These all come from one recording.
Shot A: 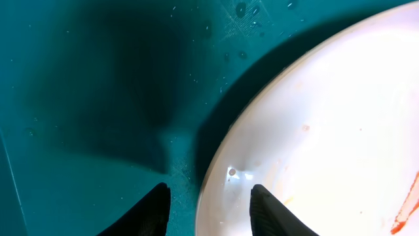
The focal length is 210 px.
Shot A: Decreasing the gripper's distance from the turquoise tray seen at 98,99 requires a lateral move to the left.
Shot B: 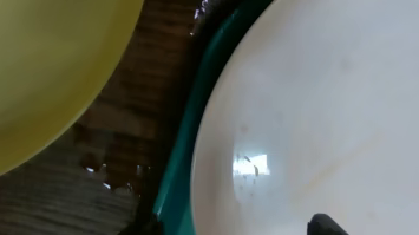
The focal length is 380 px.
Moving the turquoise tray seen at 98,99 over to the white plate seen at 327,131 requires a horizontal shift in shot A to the right.
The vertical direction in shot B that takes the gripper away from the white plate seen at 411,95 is down.
